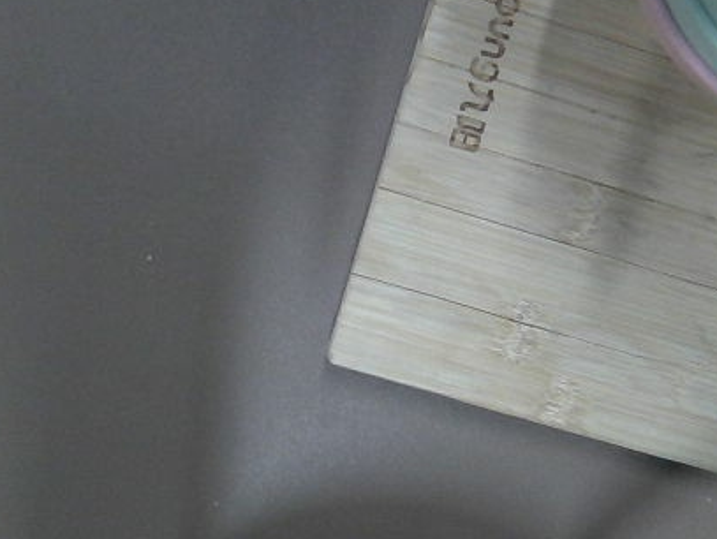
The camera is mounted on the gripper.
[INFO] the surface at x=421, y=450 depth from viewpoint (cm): 30.7
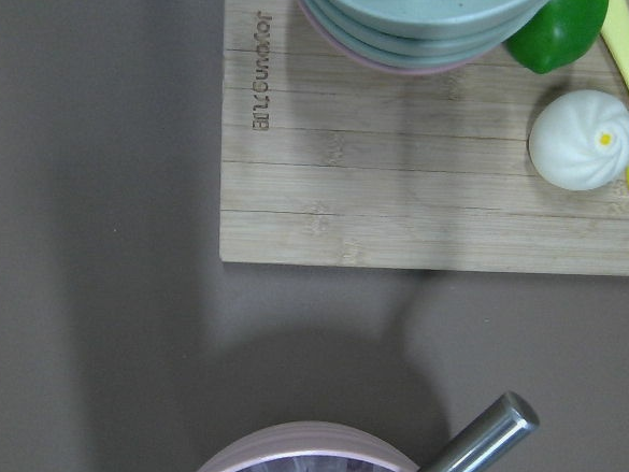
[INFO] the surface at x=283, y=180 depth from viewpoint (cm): 31.5
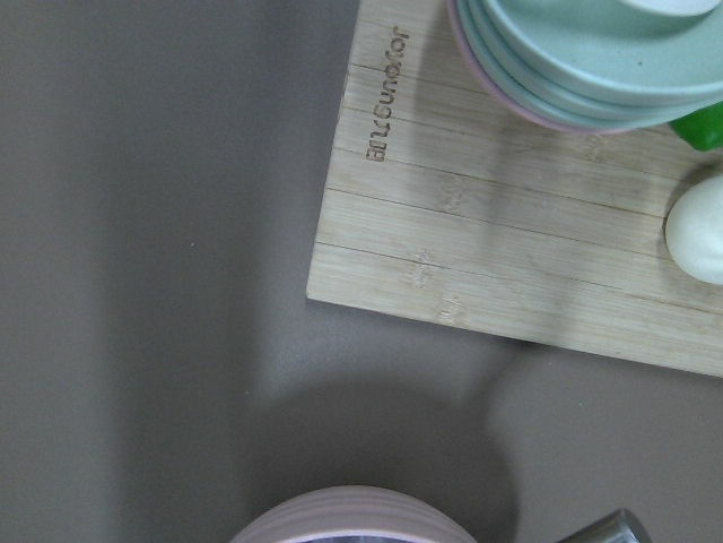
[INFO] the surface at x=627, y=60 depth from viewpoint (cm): 22.3
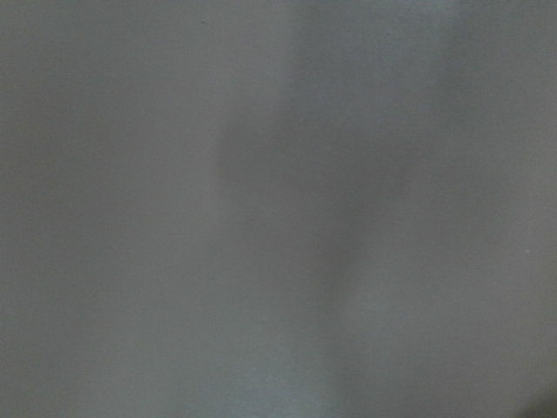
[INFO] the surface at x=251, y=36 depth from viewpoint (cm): 29.7
